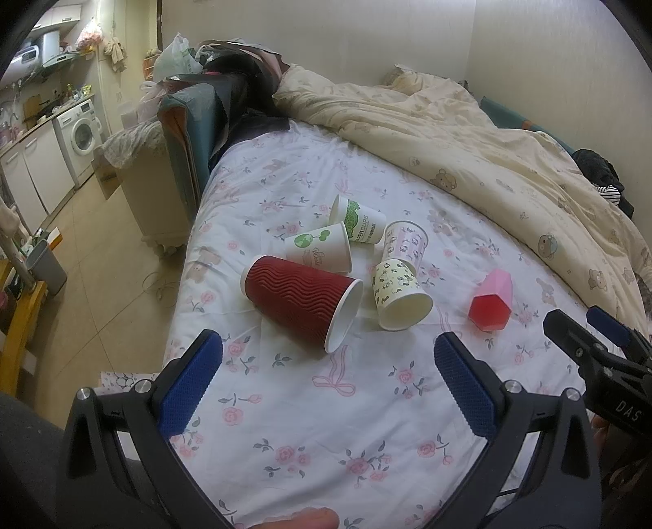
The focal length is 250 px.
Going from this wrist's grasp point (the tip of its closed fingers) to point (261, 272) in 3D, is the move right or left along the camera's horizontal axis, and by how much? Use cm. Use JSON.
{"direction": "left", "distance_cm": 7.5}

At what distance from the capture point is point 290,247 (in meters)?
0.320

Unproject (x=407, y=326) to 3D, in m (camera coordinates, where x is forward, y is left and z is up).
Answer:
(0.304, -0.102, -0.084)

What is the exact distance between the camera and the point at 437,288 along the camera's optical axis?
1.167ft

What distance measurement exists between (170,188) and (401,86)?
1180 millimetres

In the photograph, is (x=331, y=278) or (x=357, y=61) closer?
(x=331, y=278)

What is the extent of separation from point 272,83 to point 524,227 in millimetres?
1103

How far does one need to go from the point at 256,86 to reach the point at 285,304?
1041 mm

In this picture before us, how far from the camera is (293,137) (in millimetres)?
702

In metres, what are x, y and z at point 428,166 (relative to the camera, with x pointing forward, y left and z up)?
(0.546, -0.244, 0.231)

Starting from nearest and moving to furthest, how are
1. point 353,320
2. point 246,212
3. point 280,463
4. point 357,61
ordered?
point 280,463 < point 353,320 < point 246,212 < point 357,61

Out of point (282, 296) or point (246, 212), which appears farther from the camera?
point (246, 212)

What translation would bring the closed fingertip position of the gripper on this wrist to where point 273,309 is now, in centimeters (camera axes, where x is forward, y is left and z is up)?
(13.5, 5.9, -1.7)

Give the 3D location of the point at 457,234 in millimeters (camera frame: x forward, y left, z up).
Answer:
(453, -258, 54)

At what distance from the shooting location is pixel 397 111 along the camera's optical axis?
78.3 cm

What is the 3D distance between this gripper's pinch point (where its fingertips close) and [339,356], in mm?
164

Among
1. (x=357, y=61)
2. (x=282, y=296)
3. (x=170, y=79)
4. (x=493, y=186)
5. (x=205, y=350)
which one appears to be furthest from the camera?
(x=357, y=61)

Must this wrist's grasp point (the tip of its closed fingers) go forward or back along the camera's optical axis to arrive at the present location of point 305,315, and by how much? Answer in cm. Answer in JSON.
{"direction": "forward", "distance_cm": 11.1}

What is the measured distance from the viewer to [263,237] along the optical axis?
0.394m

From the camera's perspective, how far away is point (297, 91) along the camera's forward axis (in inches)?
33.42

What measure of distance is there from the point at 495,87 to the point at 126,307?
232.9cm

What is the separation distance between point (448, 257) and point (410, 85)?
1118 mm

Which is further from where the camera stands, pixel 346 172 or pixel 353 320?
pixel 346 172

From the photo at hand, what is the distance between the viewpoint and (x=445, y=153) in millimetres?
539

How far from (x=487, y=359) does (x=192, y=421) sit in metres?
0.364

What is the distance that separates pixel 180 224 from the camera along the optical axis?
31.30 inches

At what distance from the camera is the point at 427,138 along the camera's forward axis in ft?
2.110
